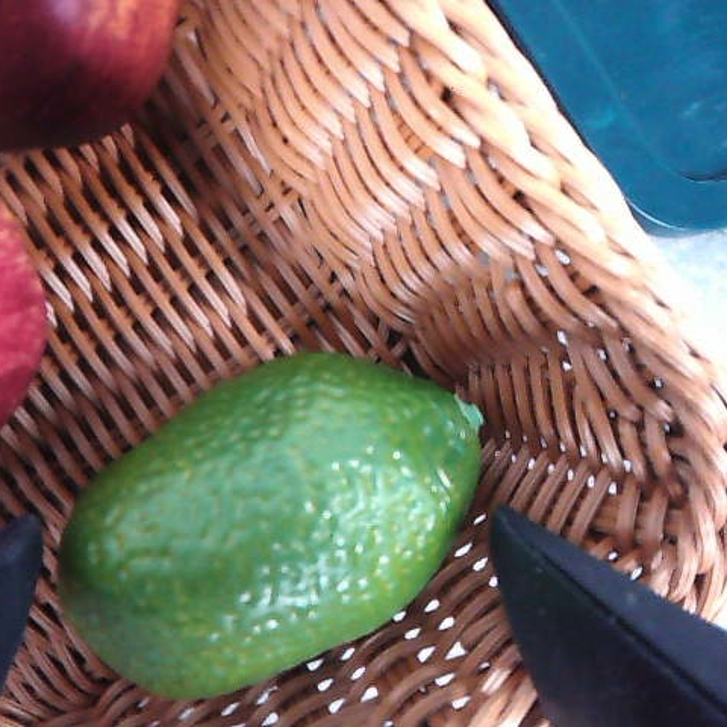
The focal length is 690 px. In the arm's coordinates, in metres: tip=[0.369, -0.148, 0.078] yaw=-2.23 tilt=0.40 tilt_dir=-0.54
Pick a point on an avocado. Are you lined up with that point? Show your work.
Avocado: pixel (273, 517)
Going straight down, the gripper lands at: (274, 529)
Gap right in the picture ≈ 0.000 m
Gap up in the picture ≈ 0.004 m
Picture right, in the arm's axes = (cos(yaw), sin(yaw)) = (cos(-2.23), sin(-2.23)) = (-0.612, -0.790)
Picture up, in the arm's axes = (-sin(yaw), cos(yaw)) = (0.790, -0.612)
Move = gap right × picture right + gap up × picture up = 0.000 × (-0.612, -0.790) + 0.004 × (0.790, -0.612) = (0.003, -0.002) m
New position = tip + move = (0.369, -0.148) + (0.003, -0.002) = (0.372, -0.150) m
Distance to move = √(0.003² + (-0.002)²) = 0.004 m
Lined up (within 0.02 m)? 0.004 < 0.02, so yes
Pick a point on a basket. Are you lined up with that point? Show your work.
Basket: pixel (379, 199)
Going straight down, the gripper lands at: (274, 529)
Gap right in the picture ≈ 0.021 m
Gap up in the picture ≈ 0.063 m
Picture right, in the arm's axes = (cos(yaw), sin(yaw)) = (cos(-2.23), sin(-2.23)) = (-0.612, -0.790)
Picture up, in the arm's axes = (-sin(yaw), cos(yaw)) = (0.790, -0.612)
Move = gap right × picture right + gap up × picture up = 0.021 × (-0.612, -0.790) + 0.063 × (0.790, -0.612) = (0.037, -0.055) m
New position = tip + move = (0.369, -0.148) + (0.037, -0.055) = (0.406, -0.203) m
Distance to move = √(0.037² + (-0.055)²) = 0.066 m
Lined up (within 0.02 m)? 0.066 ≥ 0.02, so no
